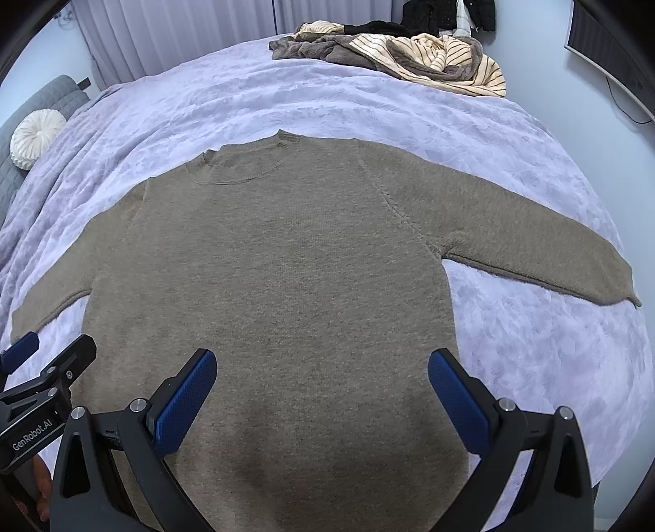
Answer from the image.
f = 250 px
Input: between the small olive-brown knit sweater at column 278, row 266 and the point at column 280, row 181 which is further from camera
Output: The point at column 280, row 181.
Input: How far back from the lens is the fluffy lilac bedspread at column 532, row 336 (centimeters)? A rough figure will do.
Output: 17 centimetres.
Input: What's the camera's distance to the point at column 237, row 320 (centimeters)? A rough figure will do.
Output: 20 centimetres.
